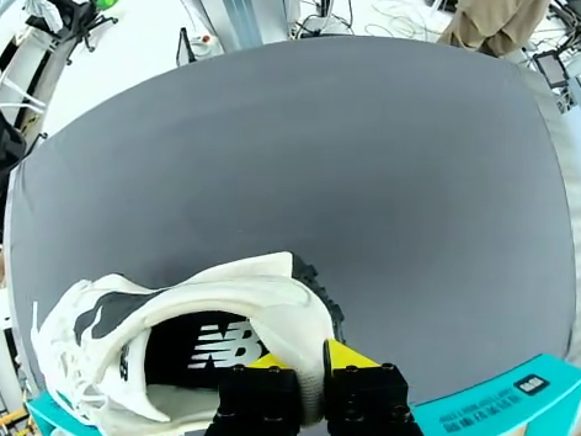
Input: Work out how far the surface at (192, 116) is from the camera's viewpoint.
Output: 15.9 inches.
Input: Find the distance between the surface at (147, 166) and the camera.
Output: 15.7 inches.
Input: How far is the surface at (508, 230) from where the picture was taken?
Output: 12.7 inches.
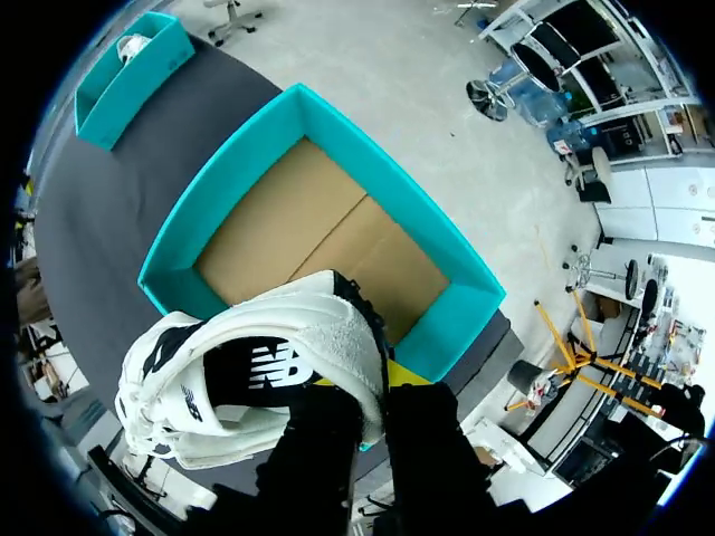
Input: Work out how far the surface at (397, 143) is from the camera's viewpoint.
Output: 44.4 inches.
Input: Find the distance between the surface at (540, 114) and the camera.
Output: 45.2 inches.
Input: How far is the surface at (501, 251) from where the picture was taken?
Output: 53.7 inches.
